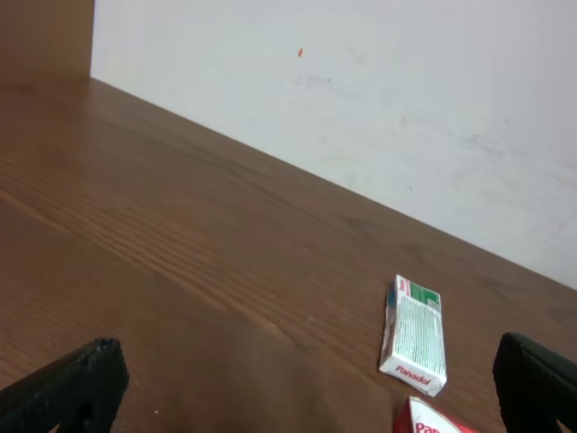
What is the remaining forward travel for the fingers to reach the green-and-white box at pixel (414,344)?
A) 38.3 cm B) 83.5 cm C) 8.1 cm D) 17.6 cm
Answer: D
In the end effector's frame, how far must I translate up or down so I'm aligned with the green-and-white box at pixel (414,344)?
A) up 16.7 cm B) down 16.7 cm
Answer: B
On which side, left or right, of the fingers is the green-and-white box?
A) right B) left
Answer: A
